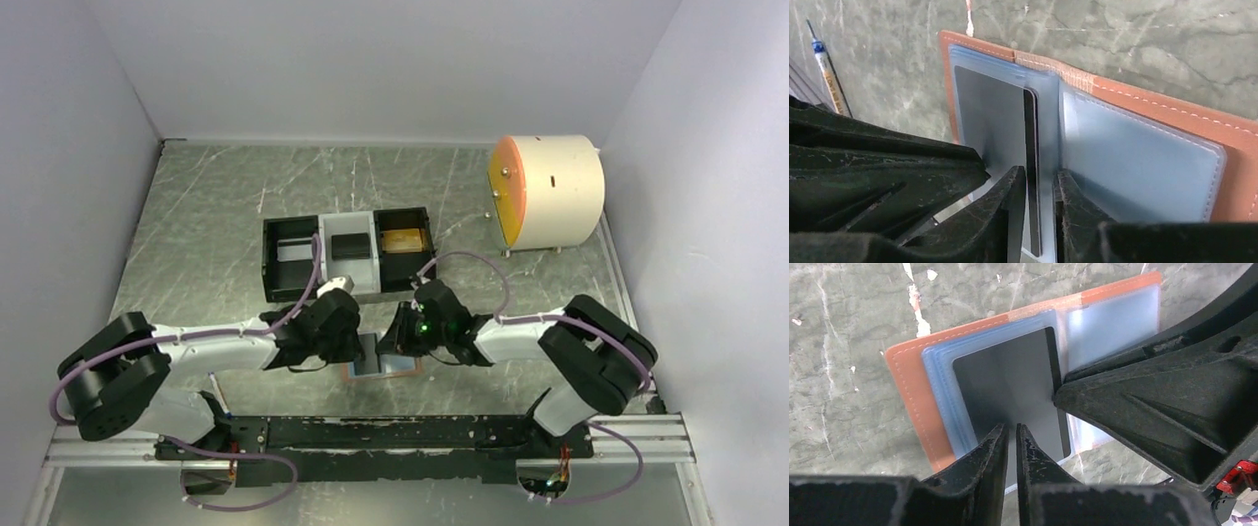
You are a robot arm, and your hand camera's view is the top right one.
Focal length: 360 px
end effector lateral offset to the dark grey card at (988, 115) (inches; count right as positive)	-1.0
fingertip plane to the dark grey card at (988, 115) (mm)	27
